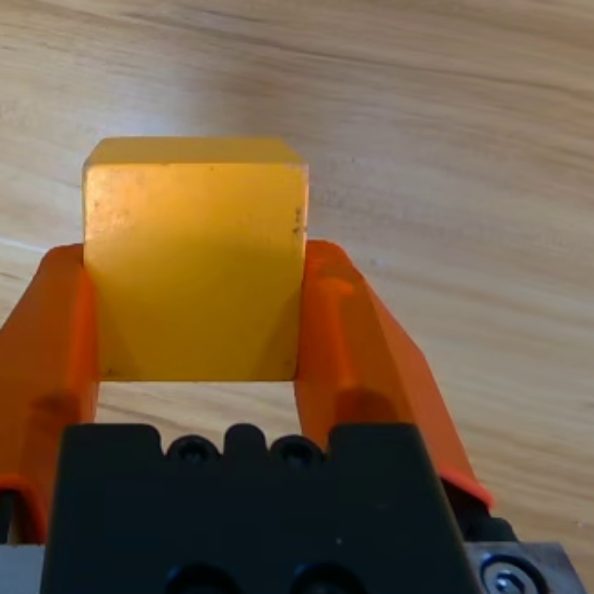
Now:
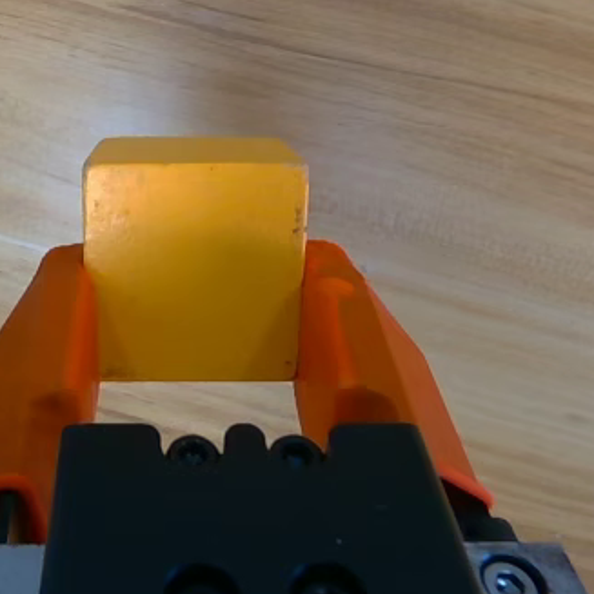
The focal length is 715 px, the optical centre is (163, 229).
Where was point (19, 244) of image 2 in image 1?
[33, 249]
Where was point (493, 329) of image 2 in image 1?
[505, 319]
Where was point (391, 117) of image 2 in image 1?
[394, 111]
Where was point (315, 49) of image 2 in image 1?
[316, 48]
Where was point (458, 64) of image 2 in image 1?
[459, 57]
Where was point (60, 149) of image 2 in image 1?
[71, 156]
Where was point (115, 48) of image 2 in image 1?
[120, 54]
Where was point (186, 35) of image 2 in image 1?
[189, 39]
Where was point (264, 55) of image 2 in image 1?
[266, 56]
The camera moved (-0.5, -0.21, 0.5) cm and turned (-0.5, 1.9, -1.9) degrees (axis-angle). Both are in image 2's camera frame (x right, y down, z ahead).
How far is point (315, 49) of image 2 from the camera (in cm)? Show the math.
Match in image 1: (316, 48)
Lens distortion: small
Without the rotation = (316, 48) rotated by (0.5, -1.9, 1.9) degrees = (298, 47)
Shift in x = 298 - 315 = -17 px
Pixels from centre = 298 - 163 = 135 px
Depth = (focal length × move right - pixels from centre × move ahead) / shift = (715 × (-0.5) - 135 × 0.5) / (-17) = (-357.5 - 67.5) / (-17) = -425 / (-17) = 25.0 cm
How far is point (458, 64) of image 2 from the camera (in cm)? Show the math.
Match in image 1: (459, 57)
Lens distortion: small
Without the rotation = (459, 57) rotated by (0.5, -1.9, 1.9) degrees = (438, 62)
Shift in x = 438 - 458 = -20 px
Pixels from centre = 438 - 163 = 275 px
Depth = (focal length × move right - pixels from centre × move ahead) / shift = (715 × (-0.5) - 275 × 0.5) / (-20) = (-357.5 - 137.5) / (-20) = -495 / (-20) = 24.8 cm
